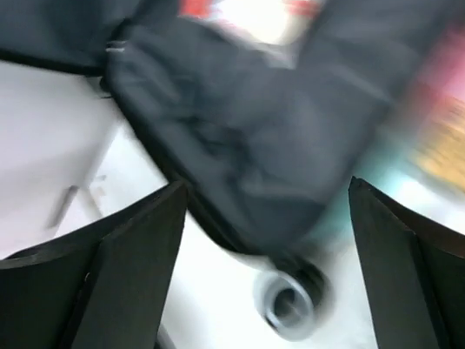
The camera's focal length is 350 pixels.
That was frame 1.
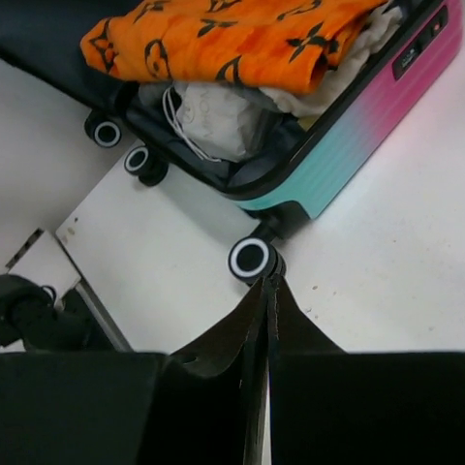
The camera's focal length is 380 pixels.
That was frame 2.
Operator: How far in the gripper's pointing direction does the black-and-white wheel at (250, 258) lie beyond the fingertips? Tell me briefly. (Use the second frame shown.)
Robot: Close to 0.170 meters.
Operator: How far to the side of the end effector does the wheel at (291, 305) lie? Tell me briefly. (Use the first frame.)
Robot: 0.016 meters to the right, more or less.
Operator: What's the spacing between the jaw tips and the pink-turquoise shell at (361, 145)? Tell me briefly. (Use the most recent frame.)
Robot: 0.333 meters in a straight line.
